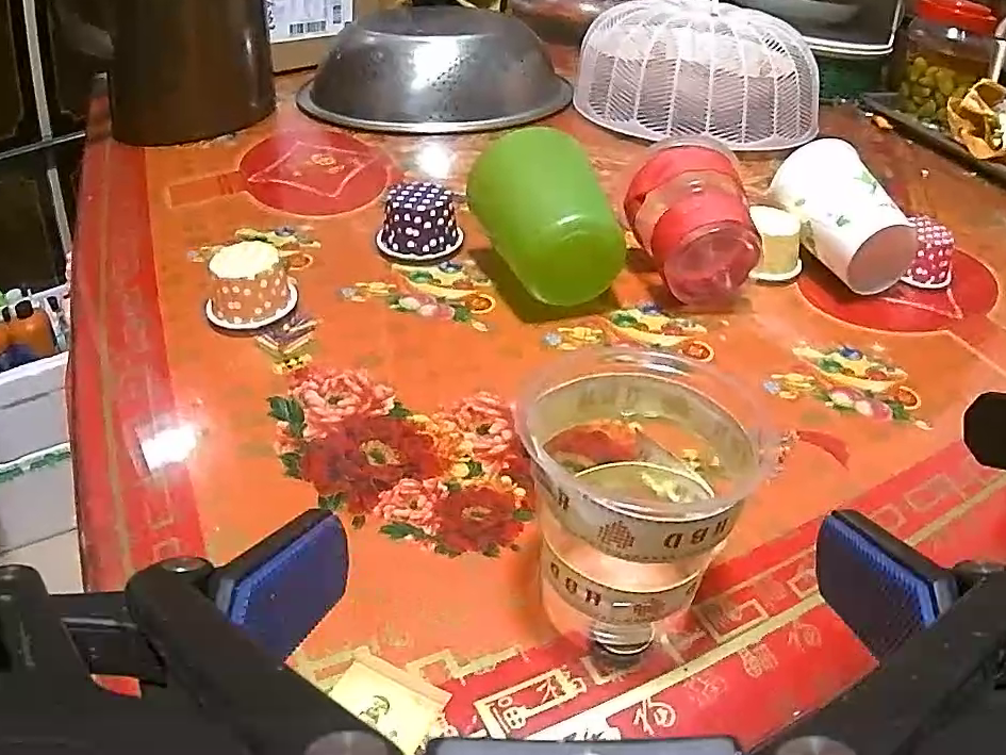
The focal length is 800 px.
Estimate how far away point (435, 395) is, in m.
0.347
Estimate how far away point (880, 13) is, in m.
0.778
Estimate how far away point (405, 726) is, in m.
0.216
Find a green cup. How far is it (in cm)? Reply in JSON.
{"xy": [545, 215], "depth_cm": 37.9}
